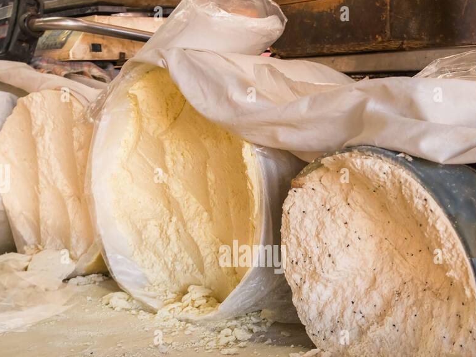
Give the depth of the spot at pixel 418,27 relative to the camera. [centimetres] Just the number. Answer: 99.2
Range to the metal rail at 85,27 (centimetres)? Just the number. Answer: 130.2
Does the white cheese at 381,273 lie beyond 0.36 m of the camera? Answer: Yep
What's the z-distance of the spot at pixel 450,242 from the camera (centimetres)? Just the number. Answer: 72.6
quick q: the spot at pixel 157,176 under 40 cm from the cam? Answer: Nope
